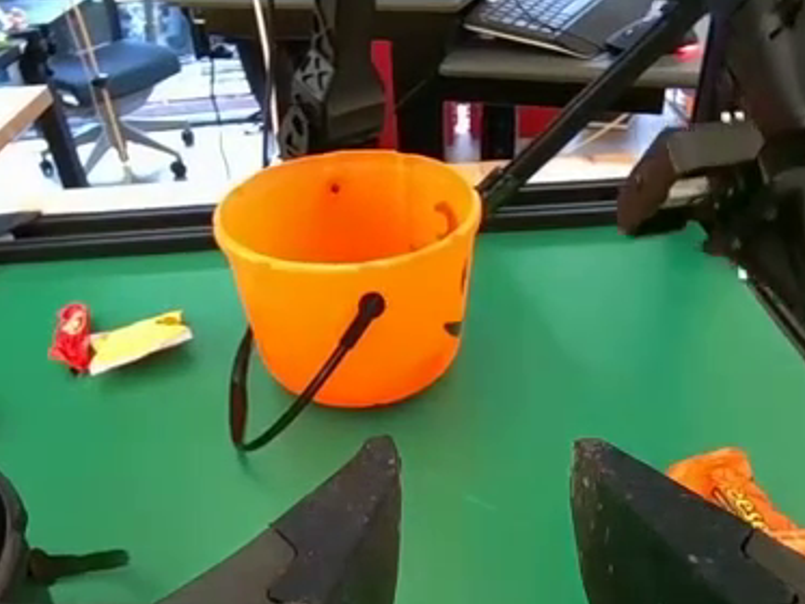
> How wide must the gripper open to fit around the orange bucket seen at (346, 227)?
14.7 centimetres
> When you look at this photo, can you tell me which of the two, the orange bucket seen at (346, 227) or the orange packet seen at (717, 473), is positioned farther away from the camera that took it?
the orange bucket
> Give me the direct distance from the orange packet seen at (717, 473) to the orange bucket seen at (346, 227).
32.5 centimetres
